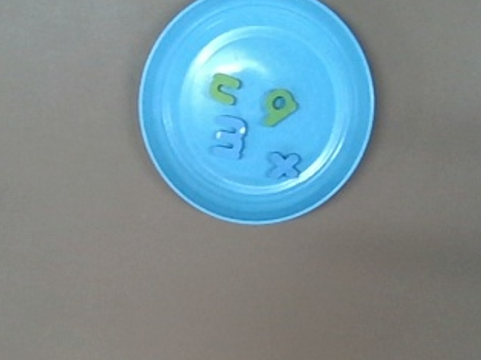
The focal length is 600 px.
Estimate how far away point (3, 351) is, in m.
0.63
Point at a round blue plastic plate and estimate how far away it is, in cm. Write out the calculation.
Location: (256, 92)
Edges: (140, 104), (373, 104)
Size in the image = 373 - 140 = 233 px
Real size ≈ 19.8 cm
Distance = focal length * real size / size in the image = 600 * 19.8 / 233 = 51.0 cm
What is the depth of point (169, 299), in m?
0.59
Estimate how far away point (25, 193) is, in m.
0.57
